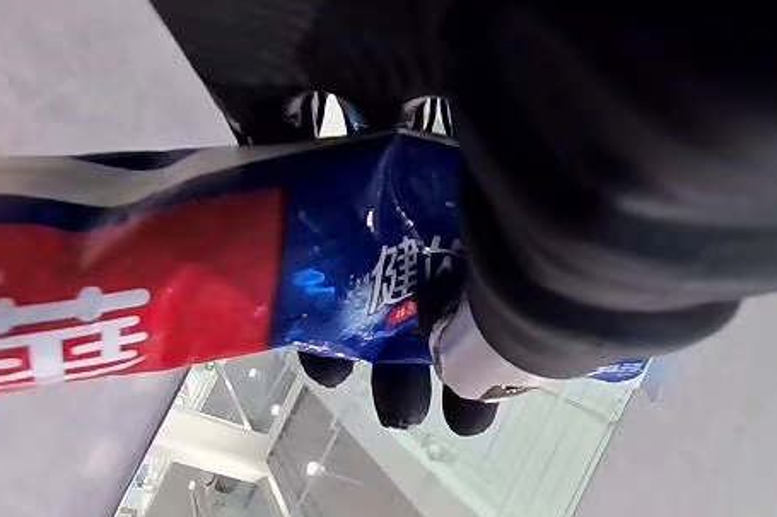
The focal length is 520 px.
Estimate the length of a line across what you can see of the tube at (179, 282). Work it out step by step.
True span ≈ 3.8 cm
Endpoints: (171, 152), (185, 366)
Span in the image = sqrt((185 - 171)^2 + (366 - 152)^2) = 214 px
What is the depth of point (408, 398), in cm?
14.3
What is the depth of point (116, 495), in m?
0.476
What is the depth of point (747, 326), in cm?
88.0
